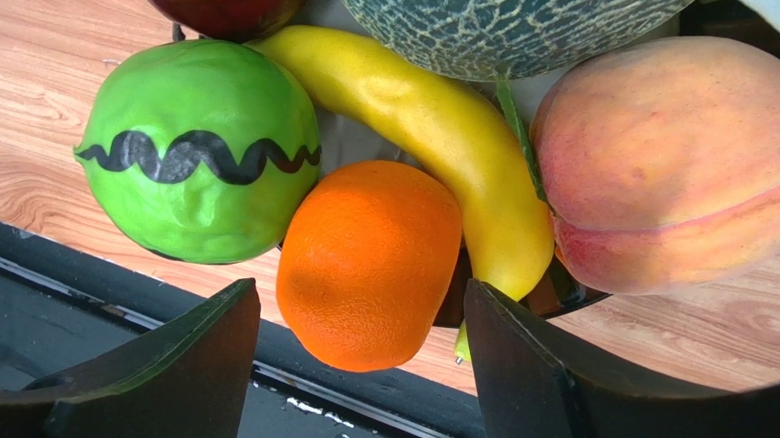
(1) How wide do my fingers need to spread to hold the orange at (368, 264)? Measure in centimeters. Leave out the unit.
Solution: 5.4
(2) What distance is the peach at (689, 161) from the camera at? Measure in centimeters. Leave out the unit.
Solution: 11.2
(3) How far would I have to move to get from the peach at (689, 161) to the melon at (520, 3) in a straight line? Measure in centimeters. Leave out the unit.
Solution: 5.4
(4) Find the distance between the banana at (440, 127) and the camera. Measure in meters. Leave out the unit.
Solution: 0.170
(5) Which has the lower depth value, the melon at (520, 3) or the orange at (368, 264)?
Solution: melon
